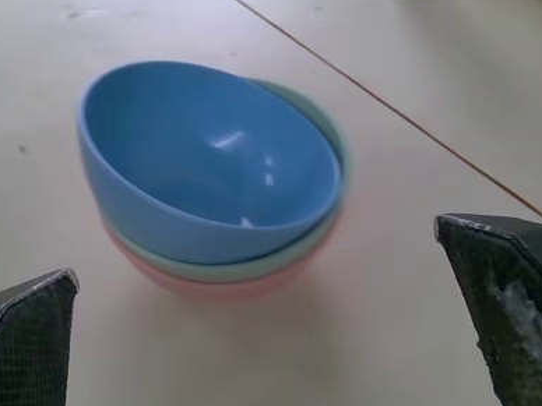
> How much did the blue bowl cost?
I can't tell the blue bowl's price from the photo.
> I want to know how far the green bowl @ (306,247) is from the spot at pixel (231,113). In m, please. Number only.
0.084
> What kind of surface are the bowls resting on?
They are on a pale, off-white surface with a thin brown line running across it.
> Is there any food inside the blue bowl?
No, it looks empty.
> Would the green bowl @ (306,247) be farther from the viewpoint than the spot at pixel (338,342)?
No
